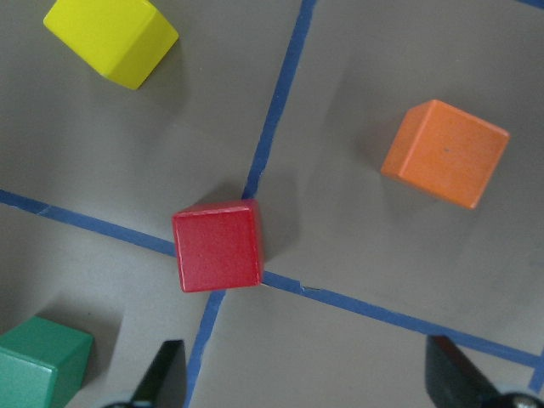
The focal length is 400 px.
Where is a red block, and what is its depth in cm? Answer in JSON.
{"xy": [216, 235], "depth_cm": 23.4}
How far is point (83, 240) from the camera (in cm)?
28.8
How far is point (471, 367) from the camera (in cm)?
12.0
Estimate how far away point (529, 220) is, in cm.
27.9
